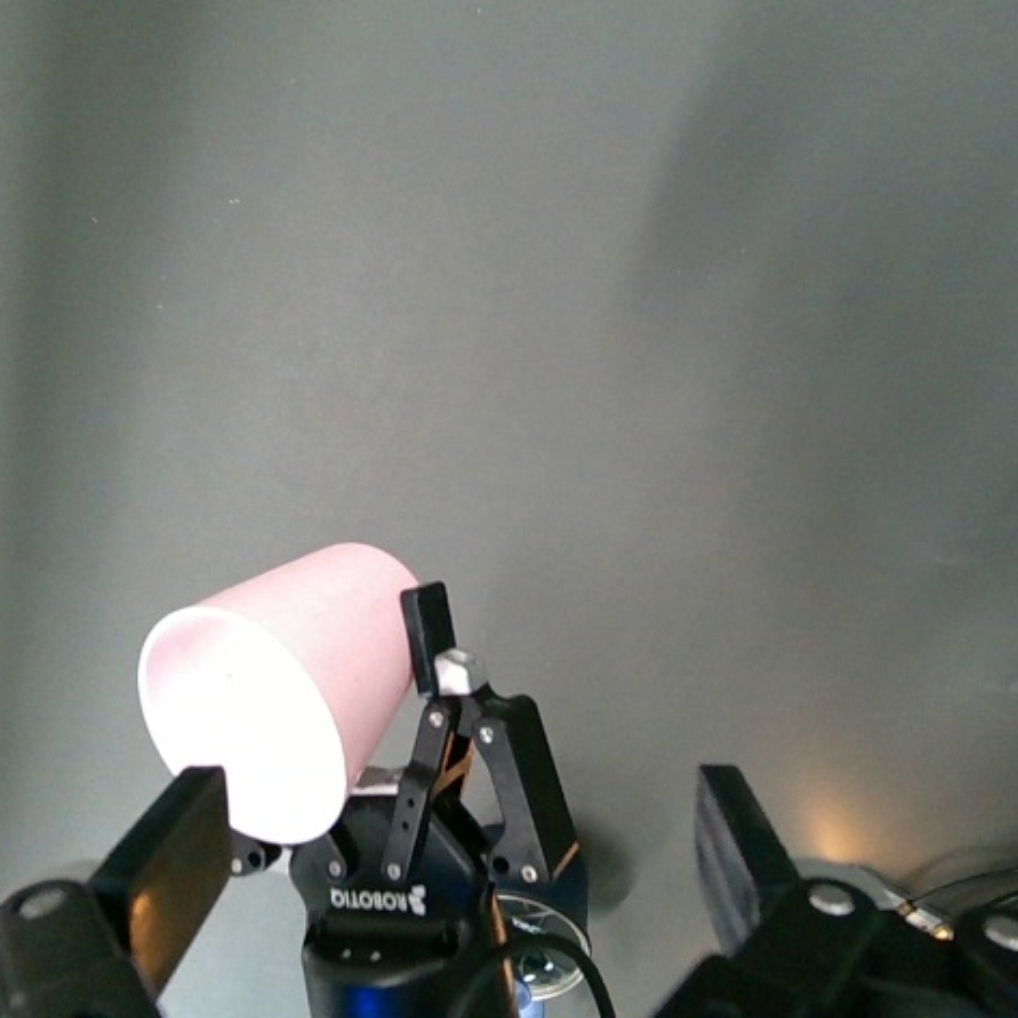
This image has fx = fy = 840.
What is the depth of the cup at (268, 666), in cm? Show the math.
True size ≈ 7.6 cm
Endpoints: (175, 613), (385, 733)
Size in pixels = √((385 − 175)² + (733 − 613)²) = 242 px
Distance from the camera = focal length × true size ÷ size in pixels = 840 × 7.6 ÷ 242 = 26.4 cm
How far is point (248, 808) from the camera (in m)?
0.278
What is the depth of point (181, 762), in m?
0.279
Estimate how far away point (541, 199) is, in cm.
55.8
